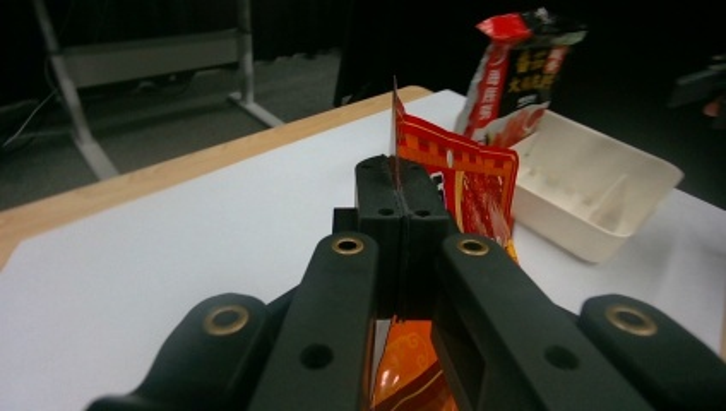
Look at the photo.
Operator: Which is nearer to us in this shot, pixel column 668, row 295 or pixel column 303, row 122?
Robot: pixel column 668, row 295
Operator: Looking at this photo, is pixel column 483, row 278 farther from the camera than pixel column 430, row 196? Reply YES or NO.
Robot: NO
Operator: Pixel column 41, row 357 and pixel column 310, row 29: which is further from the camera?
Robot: pixel column 310, row 29
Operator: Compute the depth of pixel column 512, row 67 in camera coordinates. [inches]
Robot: about 16.9 inches
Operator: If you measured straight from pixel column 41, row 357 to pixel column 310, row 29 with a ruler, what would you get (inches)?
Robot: about 103.9 inches
